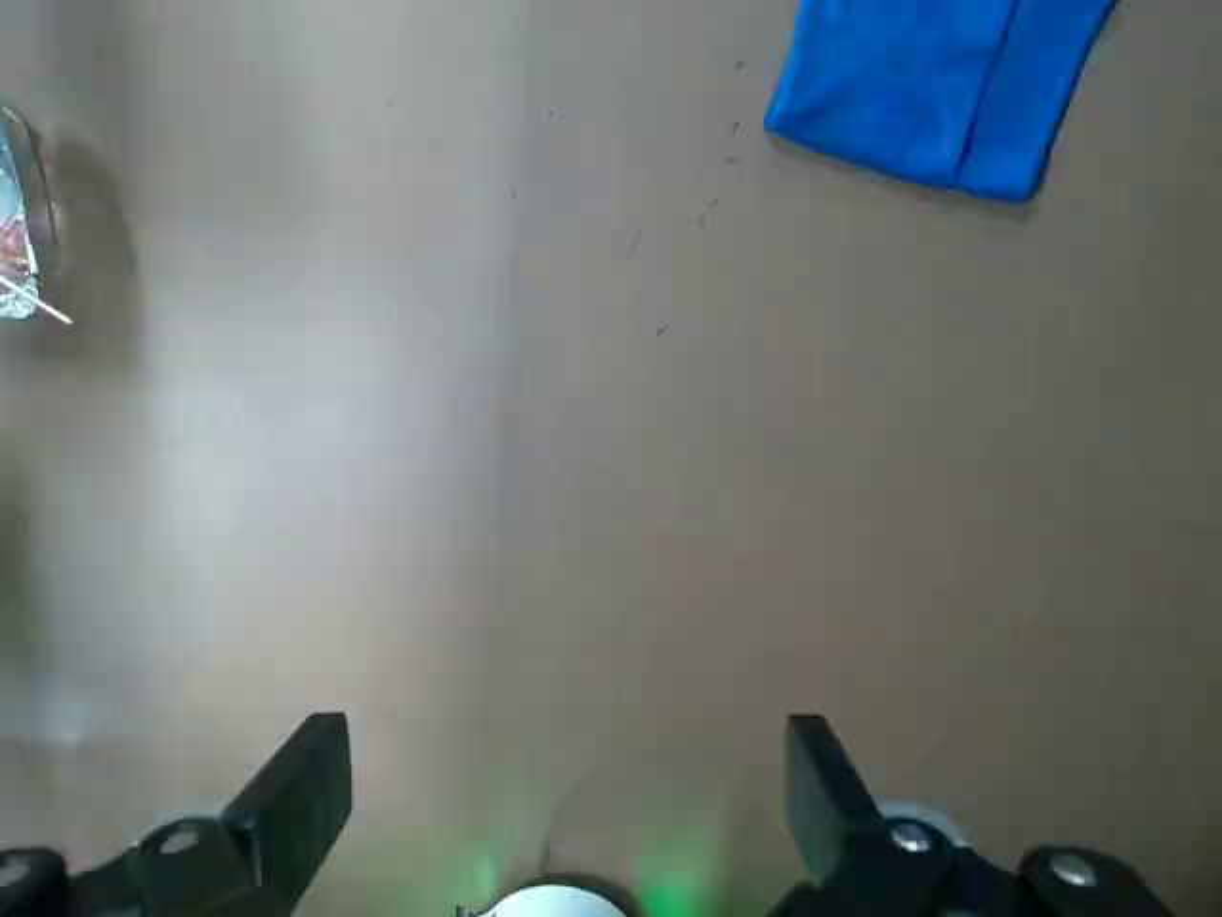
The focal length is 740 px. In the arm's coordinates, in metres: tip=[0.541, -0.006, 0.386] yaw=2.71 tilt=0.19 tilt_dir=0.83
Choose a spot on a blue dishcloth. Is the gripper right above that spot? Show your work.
Blue dishcloth: at (944, 94)
Where the gripper would land: (633, 380)
Error right in the image ≈ 0.188 m
Error up in the image ≈ 0.177 m
Image right, in the arm's axes = (cos(yaw), sin(yaw)) = (cos(2.71), sin(2.71)) = (-0.908, 0.418)
Image up, in the arm's axes = (-sin(yaw), cos(yaw)) = (-0.418, -0.908)
Move = error right × image right + error up × image up = 0.188 × (-0.908, 0.418) + 0.177 × (-0.418, -0.908) = (-0.245, -0.082) m
Goal = tip + move = (0.541, -0.006) + (-0.245, -0.082) = (0.296, -0.088) m
Length of the move = √((-0.245)² + (-0.082)²) = 0.258 m
Lined up (within 0.02 m)? 0.258 ≥ 0.02, so no
